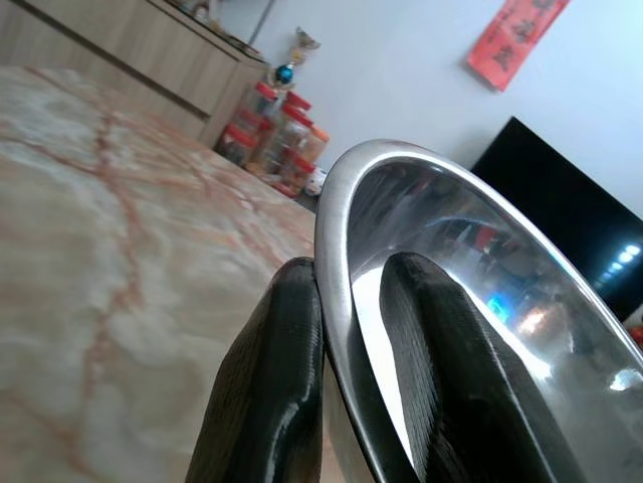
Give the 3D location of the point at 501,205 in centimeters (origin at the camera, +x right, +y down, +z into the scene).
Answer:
(7.7, -1.5, 18.0)

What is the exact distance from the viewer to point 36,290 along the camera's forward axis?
0.28 m

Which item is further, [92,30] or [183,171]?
[92,30]

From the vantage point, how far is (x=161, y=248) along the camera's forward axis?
16.09 inches

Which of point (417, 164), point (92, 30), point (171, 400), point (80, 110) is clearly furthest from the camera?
point (92, 30)

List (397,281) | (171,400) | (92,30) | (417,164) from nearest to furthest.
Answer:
(397,281) < (417,164) < (171,400) < (92,30)

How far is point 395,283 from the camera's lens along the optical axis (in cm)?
8.6

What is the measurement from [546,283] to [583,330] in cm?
2.5

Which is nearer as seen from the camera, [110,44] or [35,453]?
[35,453]

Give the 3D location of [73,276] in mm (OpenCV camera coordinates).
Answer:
(-193, 28, 310)

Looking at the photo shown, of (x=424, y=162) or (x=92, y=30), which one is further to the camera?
(x=92, y=30)

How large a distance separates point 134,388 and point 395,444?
0.24 m

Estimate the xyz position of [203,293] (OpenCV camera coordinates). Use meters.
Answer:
(-0.116, 0.051, 0.387)

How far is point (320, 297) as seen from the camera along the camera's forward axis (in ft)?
0.27

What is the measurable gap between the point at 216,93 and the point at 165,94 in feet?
0.42

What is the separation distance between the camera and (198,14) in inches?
42.65

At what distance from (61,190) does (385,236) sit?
36.9 centimetres

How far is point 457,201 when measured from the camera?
17.3cm

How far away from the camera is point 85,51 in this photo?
968mm

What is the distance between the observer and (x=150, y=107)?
1.02 metres

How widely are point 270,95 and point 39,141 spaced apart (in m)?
0.90

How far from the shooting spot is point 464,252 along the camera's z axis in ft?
0.61
